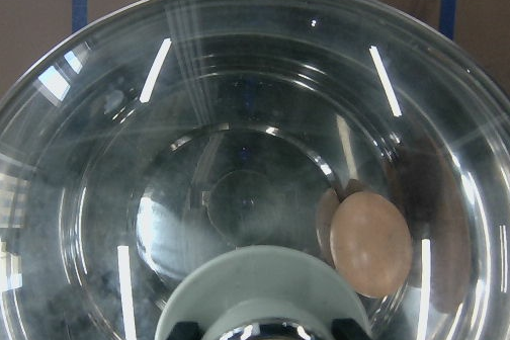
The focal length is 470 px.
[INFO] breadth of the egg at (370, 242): 4.2cm
